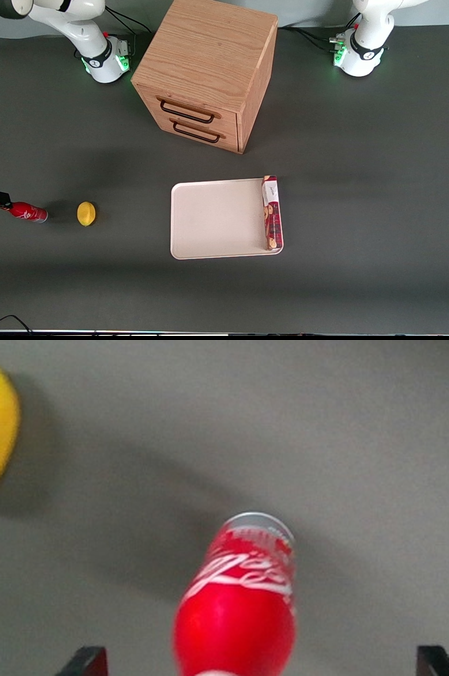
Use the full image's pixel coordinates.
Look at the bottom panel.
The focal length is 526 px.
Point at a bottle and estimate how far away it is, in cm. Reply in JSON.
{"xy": [234, 645], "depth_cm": 17.2}
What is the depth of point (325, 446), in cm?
30.9
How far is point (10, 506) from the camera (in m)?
0.310
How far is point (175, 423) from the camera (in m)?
0.305
